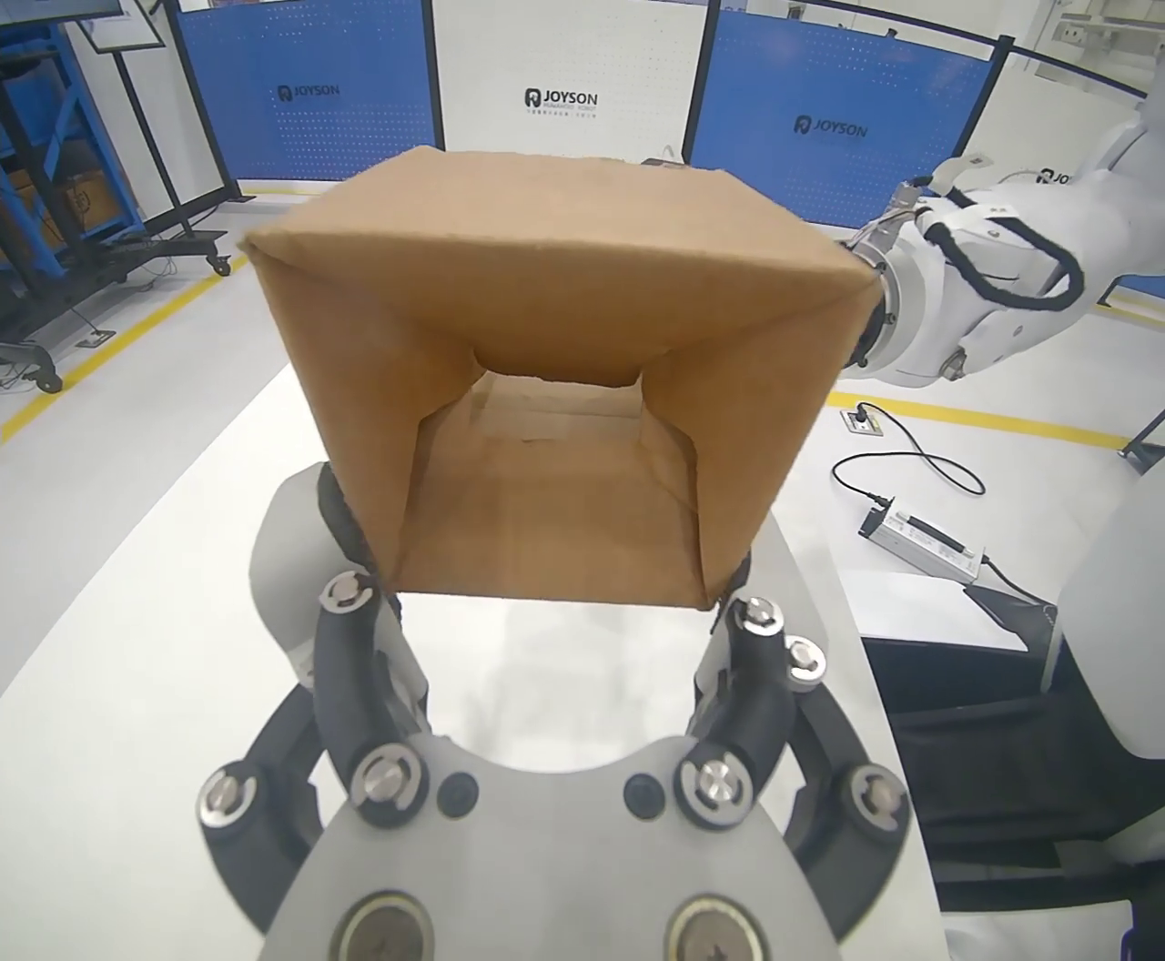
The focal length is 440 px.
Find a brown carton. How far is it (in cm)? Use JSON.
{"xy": [447, 305], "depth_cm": 7.0}
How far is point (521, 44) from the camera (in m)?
2.122
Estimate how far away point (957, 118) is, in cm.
205.8
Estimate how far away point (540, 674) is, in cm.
29.6
